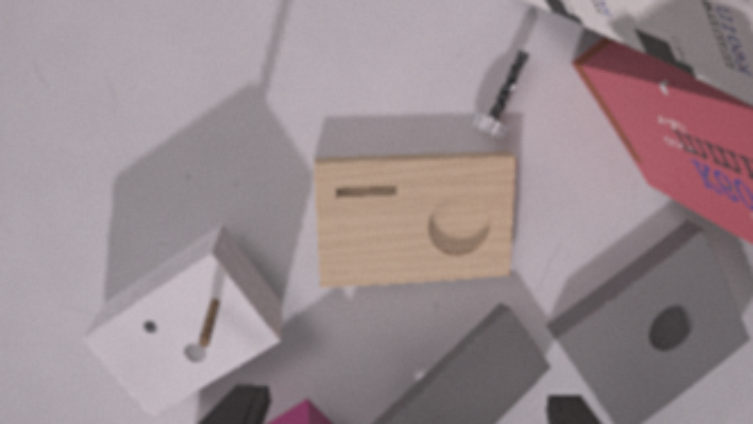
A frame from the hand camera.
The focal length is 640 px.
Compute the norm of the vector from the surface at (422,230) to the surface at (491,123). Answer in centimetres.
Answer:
5.1
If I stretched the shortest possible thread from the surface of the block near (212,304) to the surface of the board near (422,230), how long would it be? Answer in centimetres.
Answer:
2.0
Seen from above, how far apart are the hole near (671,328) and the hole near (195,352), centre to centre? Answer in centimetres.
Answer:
21.6
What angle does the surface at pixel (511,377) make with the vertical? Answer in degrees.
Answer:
71
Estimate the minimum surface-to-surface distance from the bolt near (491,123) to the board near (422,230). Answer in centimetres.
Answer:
0.7
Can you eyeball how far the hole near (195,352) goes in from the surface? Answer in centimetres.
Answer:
0.3
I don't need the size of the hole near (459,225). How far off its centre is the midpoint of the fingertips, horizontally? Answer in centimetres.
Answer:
3.9
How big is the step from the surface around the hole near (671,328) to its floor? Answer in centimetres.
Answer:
1.1
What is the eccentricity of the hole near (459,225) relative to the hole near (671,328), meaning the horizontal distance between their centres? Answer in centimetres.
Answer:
12.1
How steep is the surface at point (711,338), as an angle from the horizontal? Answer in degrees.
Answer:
0
